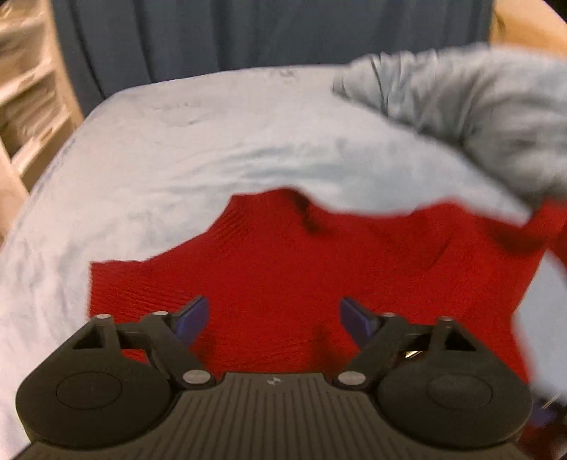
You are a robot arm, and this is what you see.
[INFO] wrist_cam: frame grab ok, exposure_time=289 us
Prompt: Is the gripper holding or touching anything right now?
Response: The gripper's fingers are open with nothing held between them, though I can't tell whether they're touching the red cloth beneath.

Prompt: Guess how far the red ribbed sweater at 319,280 is from the lens. Measure in millimeters. A rough figure will do. Leave out the unit.
Response: 253

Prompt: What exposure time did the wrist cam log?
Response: The logged exposure time is 289 us.

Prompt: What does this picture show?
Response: An open black gripper over a red piece of clothing laid on a pale bed-like surface.

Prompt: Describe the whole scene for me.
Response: A red garment is spread out on a pale, light grey-blue bed or similar soft surface, with a black two-fingered gripper in the foreground. A bunched grey-blue cloth sits at the upper right, and dark fabric hangs along the back. Part of a light wooden shelf unit shows at the upper left.

Prompt: Nearer to camera: the spot at pixel 384,339, or the spot at pixel 388,281?
Response: spot at pixel 384,339

